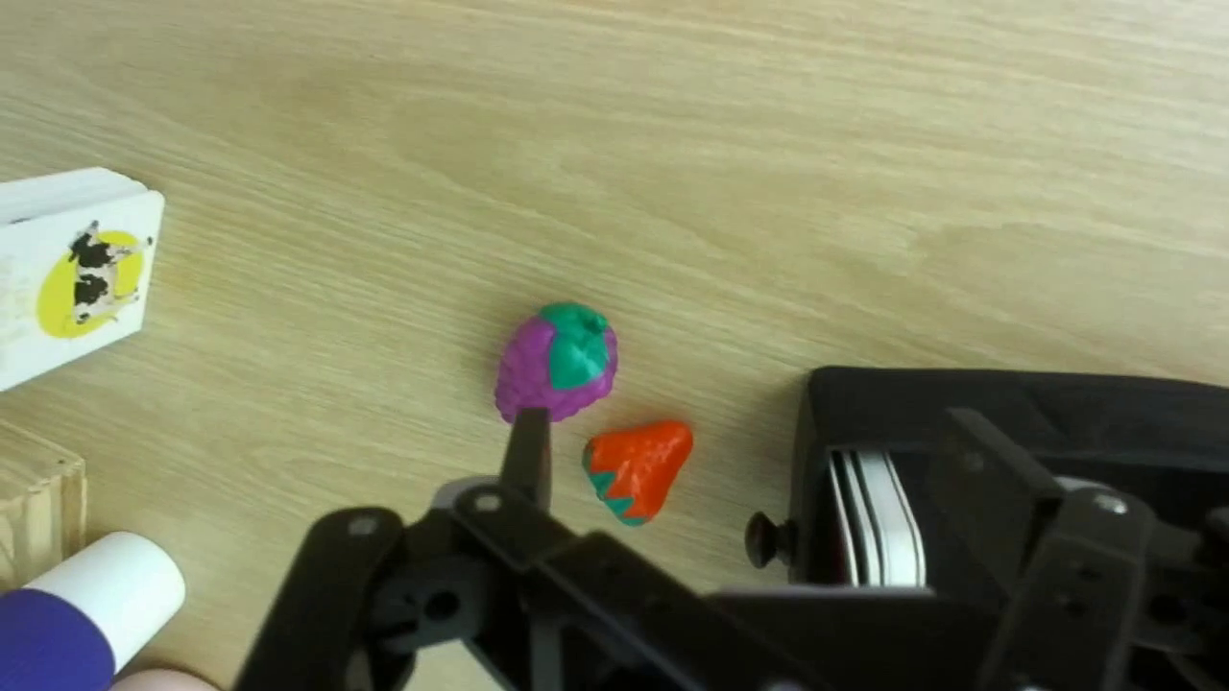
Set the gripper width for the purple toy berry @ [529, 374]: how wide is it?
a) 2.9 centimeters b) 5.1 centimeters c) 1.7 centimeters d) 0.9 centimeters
b
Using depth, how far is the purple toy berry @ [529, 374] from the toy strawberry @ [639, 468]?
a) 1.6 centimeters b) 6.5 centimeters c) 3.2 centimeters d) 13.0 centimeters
b
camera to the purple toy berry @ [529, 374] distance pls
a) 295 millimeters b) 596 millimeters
a
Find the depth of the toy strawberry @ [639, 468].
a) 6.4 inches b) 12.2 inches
b
